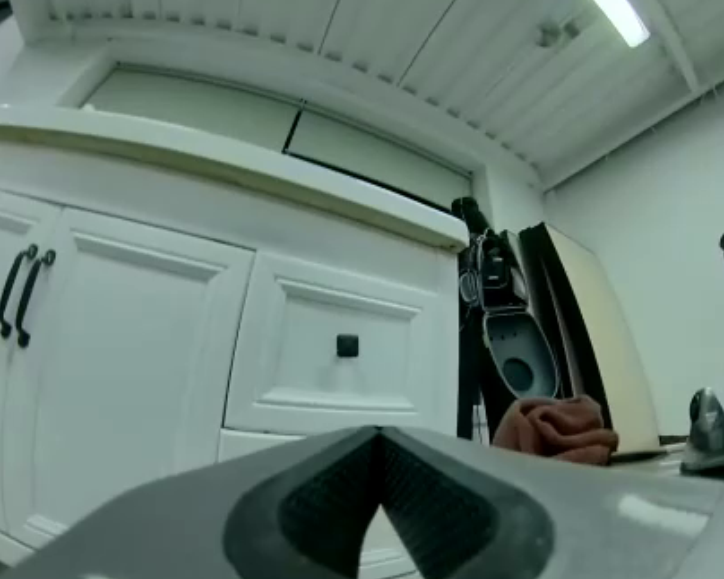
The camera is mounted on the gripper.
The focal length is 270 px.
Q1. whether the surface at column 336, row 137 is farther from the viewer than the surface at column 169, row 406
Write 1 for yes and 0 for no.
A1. 1

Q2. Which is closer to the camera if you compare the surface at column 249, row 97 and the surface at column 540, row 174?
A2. the surface at column 249, row 97

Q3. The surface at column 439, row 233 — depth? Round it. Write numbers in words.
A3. forty-five centimetres

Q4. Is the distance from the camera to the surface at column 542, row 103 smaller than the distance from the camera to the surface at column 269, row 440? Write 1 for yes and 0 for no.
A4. 0

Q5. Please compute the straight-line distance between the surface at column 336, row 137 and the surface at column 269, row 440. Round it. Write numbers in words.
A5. two hundred twenty-eight centimetres

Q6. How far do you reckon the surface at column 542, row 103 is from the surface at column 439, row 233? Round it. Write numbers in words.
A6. two hundred fifty-four centimetres

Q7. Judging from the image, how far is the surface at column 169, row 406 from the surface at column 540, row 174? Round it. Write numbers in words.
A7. three hundred fifty-five centimetres

